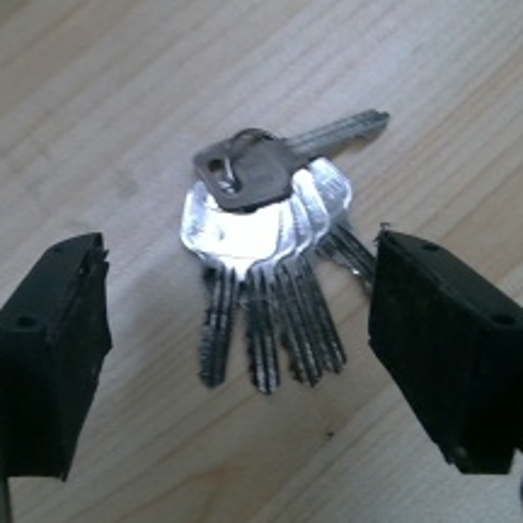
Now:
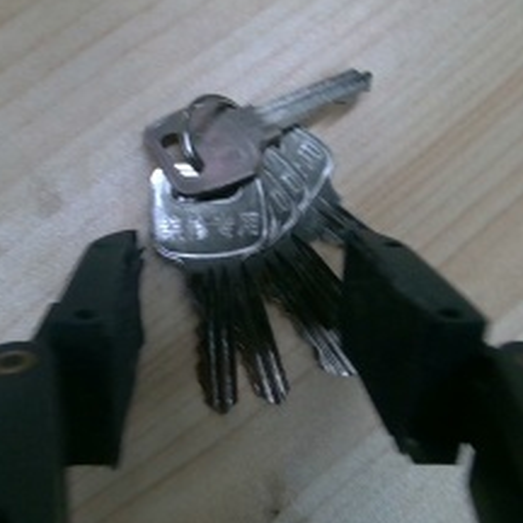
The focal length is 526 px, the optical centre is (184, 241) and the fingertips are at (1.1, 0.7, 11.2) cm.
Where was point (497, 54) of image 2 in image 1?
[503, 33]
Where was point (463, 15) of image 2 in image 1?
[469, 3]
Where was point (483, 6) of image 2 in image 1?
out of view
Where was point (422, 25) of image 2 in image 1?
[432, 15]
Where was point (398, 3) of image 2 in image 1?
out of view
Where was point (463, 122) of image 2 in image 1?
[475, 94]
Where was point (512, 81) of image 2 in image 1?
[518, 54]
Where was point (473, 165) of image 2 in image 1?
[487, 130]
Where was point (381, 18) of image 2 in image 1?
[395, 12]
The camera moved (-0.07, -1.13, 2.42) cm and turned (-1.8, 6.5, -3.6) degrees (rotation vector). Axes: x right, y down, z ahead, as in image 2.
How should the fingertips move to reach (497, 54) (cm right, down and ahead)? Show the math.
Match in image 1: (503, 33)
Lens distortion: small
With the camera's turn undone = (503, 33) rotated by (1.8, -6.5, 3.6) degrees = (442, 45)
Shift in x = 442 - 497 = -55 px
Pixels from centre = 442 - 184 = 258 px
Depth = (focal length * move right - pixels from centre * move ahead) / shift = (526 * (-0.07) - 258 * 2.42) / (-55) = (-36.82 - 624.36) / (-55) = -661.18 / (-55) = 12.0 cm
Right of the camera = (x - centre x) * depth / focal length = (497 - 184) * 12.0 / 526 = 7.1 cm
Down from the camera = (y - centre y) * depth / focal length = (54 - 241) * 12.0 / 526 = -4.3 cm
From the fingertips = (right, down, depth) - fingertips = (7.1, -4.3, 12.0) - (1.1, 0.7, 11.2) = (6.0, -5.0, 0.8) cm
Would the fingertips close on that exact spot? no
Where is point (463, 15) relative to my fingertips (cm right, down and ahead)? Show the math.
Match in image 1: (469, 3)
Lens distortion: small
With the camera's turn undone = (469, 3) rotated by (1.8, -6.5, 3.6) degrees = (413, 12)
Shift in x = 413 - 463 = -50 px
Pixels from centre = 413 - 184 = 229 px
Depth = (focal length * move right - pixels from centre * move ahead) / shift = (526 * (-0.07) - 229 * 2.42) / (-50) = (-36.82 - 554.18) / (-50) = -591 / (-50) = 11.8 cm
Right of the camera = (x - centre x) * depth / focal length = (463 - 184) * 11.8 / 526 = 6.3 cm
Down from the camera = (y - centre y) * depth / focal length = (15 - 241) * 11.8 / 526 = -5.1 cm
From the fingertips = (right, down, depth) - fingertips = (6.3, -5.1, 11.8) - (1.1, 0.7, 11.2) = (5.2, -5.8, 0.6) cm
Would the fingertips close on that exact spot? no
